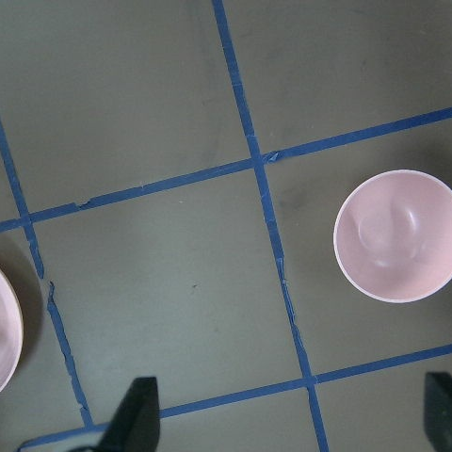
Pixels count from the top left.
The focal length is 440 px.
| the bowl at pixel (401, 223) physical width (centimeters) | 11.8 |
| the bowl at pixel (401, 223) depth estimate (centimeters) | 43.3 |
